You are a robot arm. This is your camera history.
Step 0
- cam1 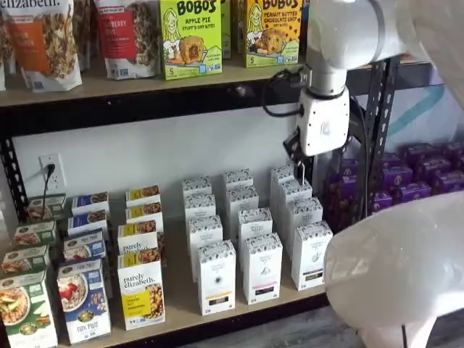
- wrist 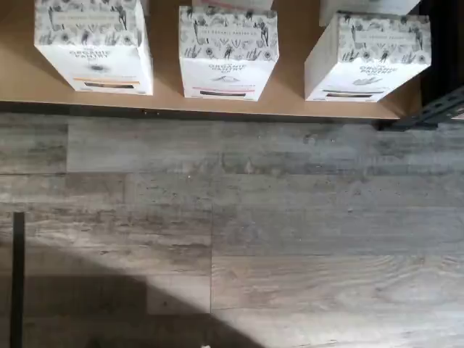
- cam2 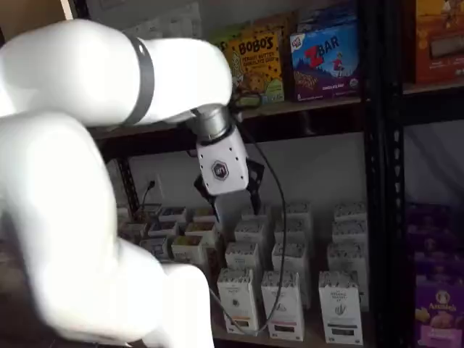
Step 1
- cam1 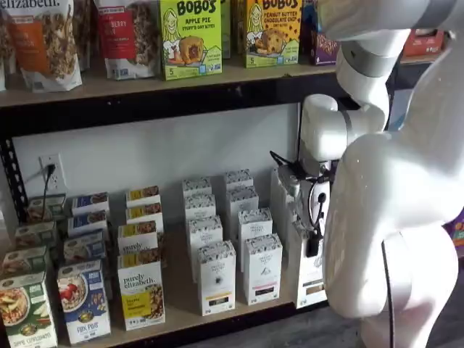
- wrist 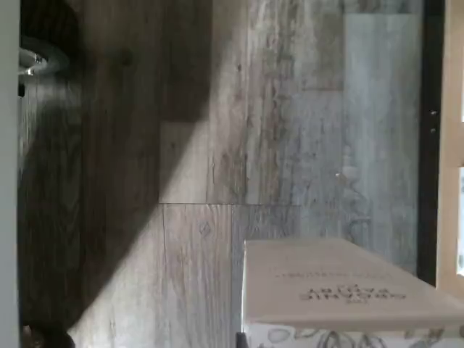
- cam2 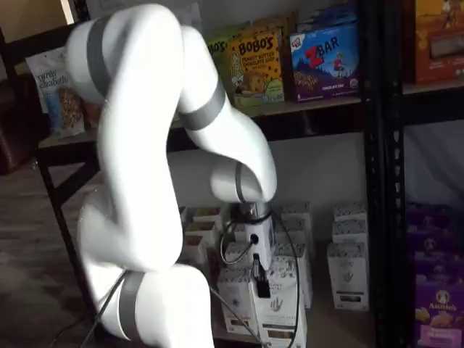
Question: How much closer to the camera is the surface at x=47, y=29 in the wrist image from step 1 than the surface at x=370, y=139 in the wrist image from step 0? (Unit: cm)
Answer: 31.2

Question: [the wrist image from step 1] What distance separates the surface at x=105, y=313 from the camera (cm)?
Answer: 57.0

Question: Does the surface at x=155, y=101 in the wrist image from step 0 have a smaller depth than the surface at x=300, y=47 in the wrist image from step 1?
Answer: nope

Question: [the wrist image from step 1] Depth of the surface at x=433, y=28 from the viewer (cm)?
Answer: 53.2

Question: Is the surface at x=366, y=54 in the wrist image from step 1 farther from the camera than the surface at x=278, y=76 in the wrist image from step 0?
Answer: nope

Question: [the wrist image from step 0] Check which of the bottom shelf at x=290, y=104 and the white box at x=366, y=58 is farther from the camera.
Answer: bottom shelf

